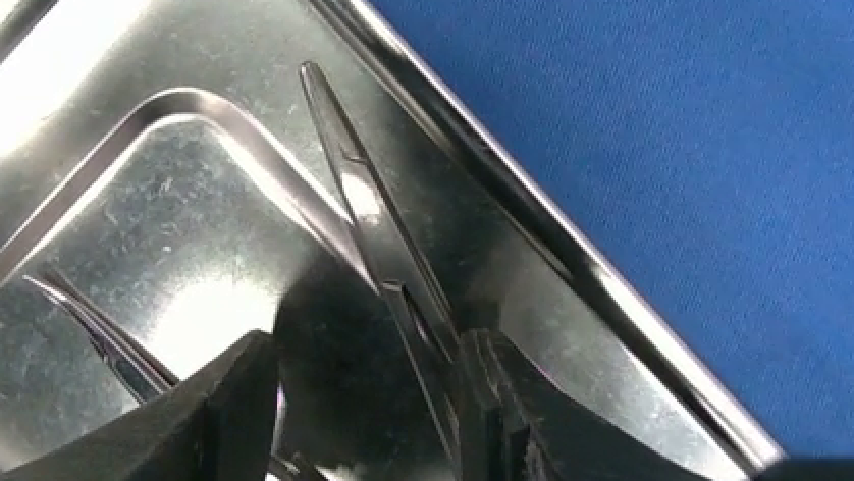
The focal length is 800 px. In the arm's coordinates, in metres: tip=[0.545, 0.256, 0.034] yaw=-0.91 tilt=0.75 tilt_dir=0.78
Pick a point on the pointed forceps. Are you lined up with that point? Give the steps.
Pointed forceps: pixel (367, 217)
Going straight down, the gripper lands at: (372, 332)
Error right in the image ≈ -0.001 m
Error up in the image ≈ 0.023 m
Image right, in the arm's axes = (cos(yaw), sin(yaw)) = (cos(-0.91), sin(-0.91)) = (0.614, -0.790)
Image up, in the arm's axes = (-sin(yaw), cos(yaw)) = (0.790, 0.614)
Move = error right · image right + error up · image up = -0.001 · (0.614, -0.790) + 0.023 · (0.790, 0.614) = (0.018, 0.015) m
Target = tip + move = (0.545, 0.256) + (0.018, 0.015) = (0.563, 0.271) m
Distance to move = √(0.018² + 0.015²) = 0.023 m
Lined up (within 0.02 m)? 0.023 ≥ 0.02, so no
